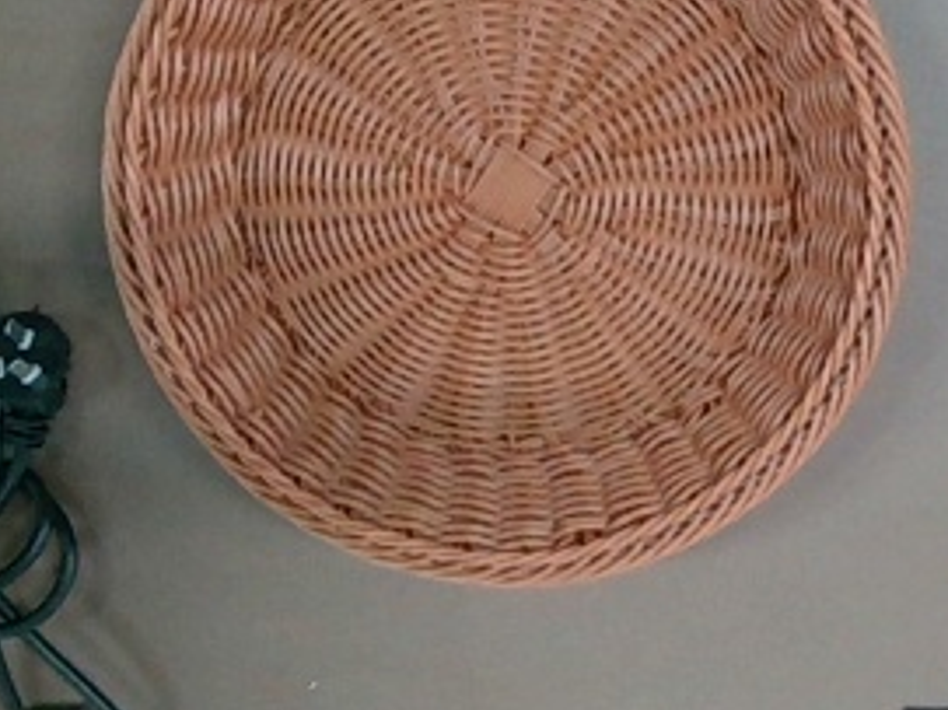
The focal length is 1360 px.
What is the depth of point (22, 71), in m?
0.539
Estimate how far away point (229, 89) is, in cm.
52.0
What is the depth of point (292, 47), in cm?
52.3
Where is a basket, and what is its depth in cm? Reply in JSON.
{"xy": [512, 169], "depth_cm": 52.6}
